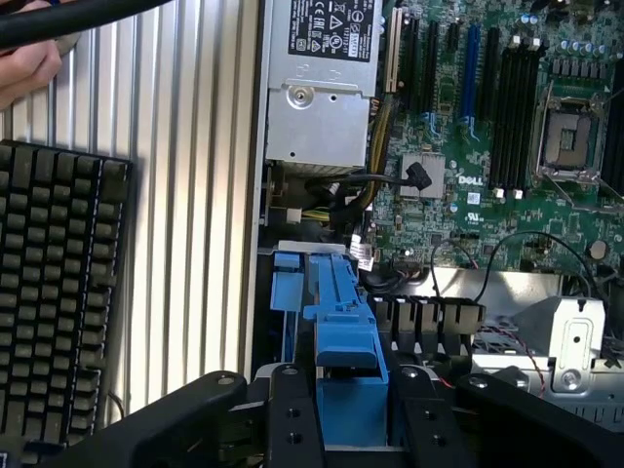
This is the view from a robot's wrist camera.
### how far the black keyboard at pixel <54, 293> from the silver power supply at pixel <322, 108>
0.318 m

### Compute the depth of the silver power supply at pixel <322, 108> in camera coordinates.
0.241 m

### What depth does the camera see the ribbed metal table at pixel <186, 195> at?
0.405 m

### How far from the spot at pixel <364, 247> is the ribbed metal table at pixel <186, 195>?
0.197 m

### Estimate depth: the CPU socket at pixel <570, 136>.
0.404 m

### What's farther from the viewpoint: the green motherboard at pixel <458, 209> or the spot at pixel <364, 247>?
the green motherboard at pixel <458, 209>

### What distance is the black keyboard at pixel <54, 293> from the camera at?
0.370 m

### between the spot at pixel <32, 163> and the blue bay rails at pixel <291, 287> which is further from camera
the spot at pixel <32, 163>

